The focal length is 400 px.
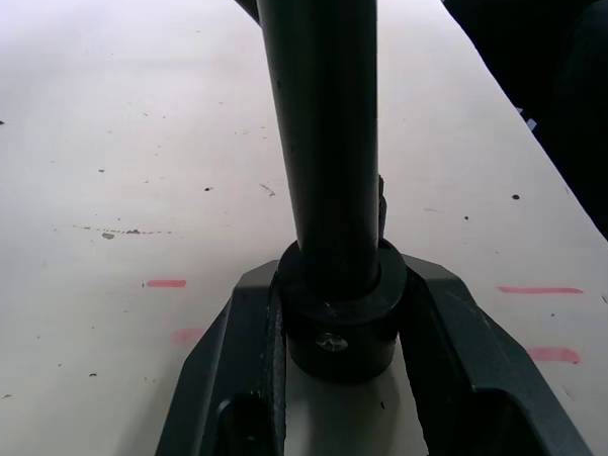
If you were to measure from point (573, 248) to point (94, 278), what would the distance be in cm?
14.8

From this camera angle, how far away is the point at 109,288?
112 mm

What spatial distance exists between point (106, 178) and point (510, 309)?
0.463 feet

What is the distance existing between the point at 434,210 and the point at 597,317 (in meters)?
0.055

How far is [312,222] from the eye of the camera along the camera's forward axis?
69 mm

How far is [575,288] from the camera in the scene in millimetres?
115

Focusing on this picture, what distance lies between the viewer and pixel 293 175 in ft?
0.218

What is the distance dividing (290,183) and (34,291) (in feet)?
0.294

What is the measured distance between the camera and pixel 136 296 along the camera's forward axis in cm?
11.0

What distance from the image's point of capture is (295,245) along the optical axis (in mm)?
88

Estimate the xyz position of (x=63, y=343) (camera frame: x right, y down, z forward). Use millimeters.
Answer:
(-62, 29, 100)

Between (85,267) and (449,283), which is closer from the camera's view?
(449,283)

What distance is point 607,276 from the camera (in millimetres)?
118

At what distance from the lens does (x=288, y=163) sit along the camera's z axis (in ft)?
0.217

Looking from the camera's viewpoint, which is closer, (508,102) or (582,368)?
(582,368)

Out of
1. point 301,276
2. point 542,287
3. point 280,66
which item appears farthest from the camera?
point 542,287

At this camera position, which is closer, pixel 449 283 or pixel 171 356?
pixel 449 283

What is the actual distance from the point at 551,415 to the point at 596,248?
0.094 m

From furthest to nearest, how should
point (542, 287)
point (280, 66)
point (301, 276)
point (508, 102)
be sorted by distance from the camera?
point (508, 102)
point (542, 287)
point (301, 276)
point (280, 66)

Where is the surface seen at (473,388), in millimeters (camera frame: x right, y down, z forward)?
(25, 23, 58)

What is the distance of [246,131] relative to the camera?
17.0 cm

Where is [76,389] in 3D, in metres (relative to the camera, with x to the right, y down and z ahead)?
(-0.053, 0.038, 0.091)
